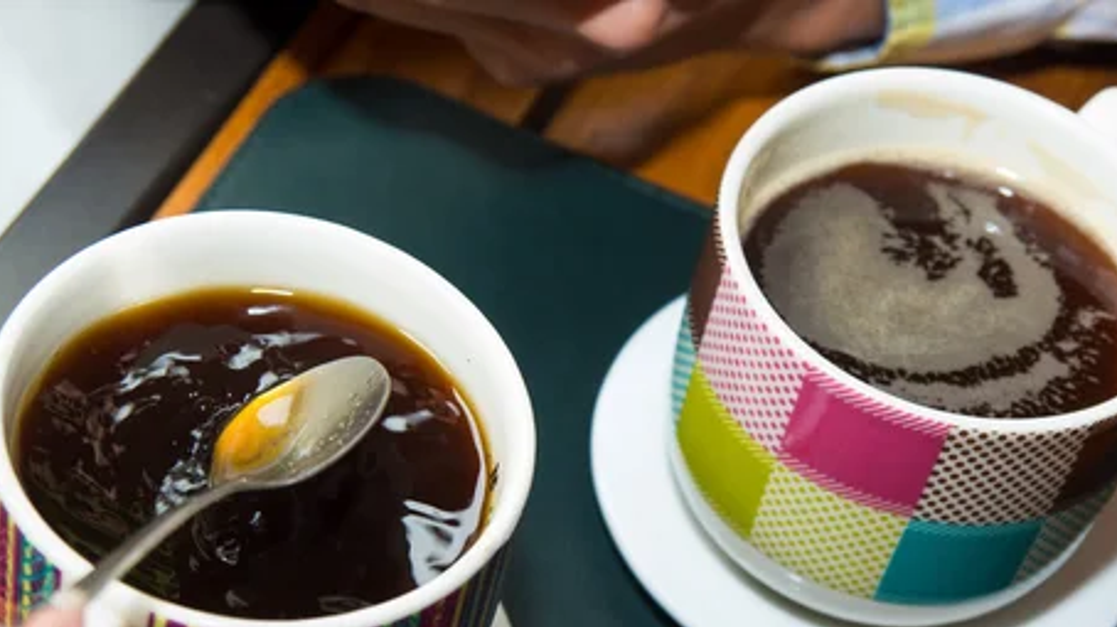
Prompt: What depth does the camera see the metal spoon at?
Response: 46.8 cm

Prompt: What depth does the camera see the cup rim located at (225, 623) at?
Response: 41.5 cm

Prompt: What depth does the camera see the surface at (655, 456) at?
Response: 58.7 cm

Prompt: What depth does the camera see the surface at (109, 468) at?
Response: 45.9 cm

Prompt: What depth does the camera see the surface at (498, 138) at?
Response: 65.3 cm

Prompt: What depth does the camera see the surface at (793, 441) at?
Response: 50.8 cm

